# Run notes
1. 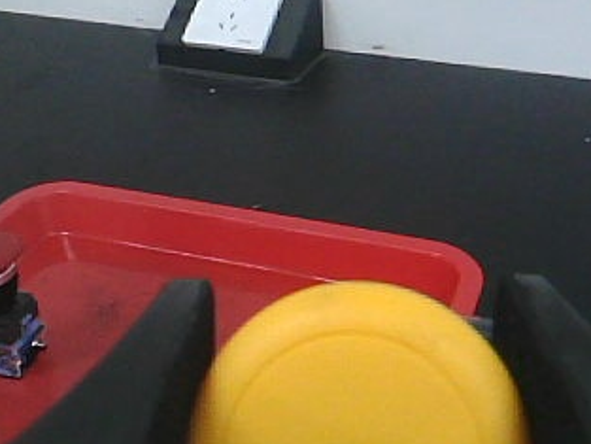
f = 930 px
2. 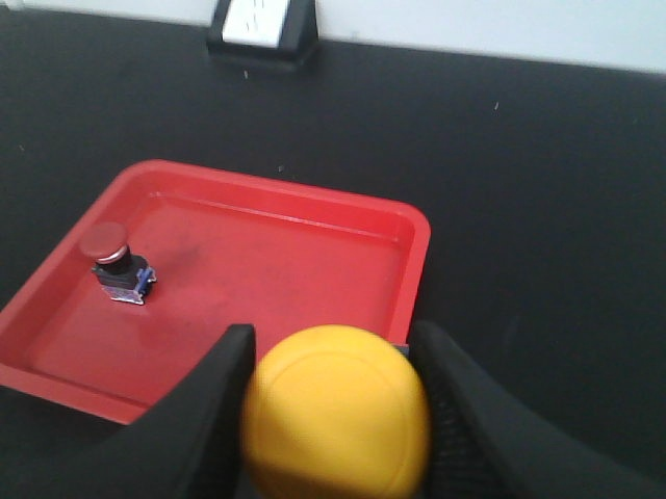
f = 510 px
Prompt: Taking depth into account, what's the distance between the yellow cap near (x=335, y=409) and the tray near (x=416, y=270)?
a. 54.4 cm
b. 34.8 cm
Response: b.

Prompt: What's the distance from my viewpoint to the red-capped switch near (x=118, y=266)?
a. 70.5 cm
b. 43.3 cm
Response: b.

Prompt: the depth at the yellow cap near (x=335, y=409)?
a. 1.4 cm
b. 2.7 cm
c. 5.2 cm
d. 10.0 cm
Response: d.

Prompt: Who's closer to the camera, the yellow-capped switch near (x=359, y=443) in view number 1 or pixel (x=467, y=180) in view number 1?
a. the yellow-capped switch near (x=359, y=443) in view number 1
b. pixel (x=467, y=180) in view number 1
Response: a.

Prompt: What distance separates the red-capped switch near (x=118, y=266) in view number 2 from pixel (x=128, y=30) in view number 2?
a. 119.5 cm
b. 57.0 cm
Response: b.

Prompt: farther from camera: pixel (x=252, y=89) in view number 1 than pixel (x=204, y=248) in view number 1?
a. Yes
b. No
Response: a.

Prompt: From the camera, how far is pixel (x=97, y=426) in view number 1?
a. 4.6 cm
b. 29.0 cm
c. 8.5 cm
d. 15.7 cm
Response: c.

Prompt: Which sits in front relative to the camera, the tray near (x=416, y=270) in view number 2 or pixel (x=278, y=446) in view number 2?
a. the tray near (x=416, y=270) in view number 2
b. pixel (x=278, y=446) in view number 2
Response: b.

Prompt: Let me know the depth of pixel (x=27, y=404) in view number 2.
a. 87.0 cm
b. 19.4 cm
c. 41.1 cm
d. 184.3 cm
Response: c.

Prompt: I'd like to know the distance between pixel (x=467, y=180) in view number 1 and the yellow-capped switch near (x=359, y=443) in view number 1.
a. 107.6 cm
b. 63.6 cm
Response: b.

